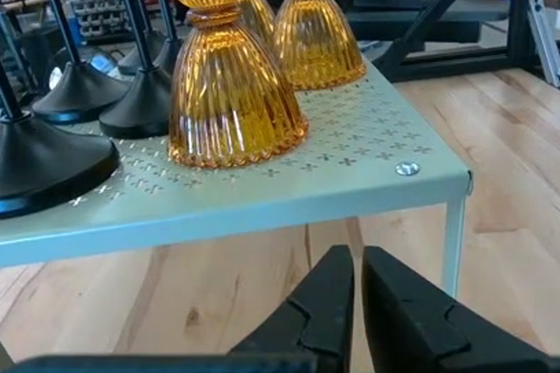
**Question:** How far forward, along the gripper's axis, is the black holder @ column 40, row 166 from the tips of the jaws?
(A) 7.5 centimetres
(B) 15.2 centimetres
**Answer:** A

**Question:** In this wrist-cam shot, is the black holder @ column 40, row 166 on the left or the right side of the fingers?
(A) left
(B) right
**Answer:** A

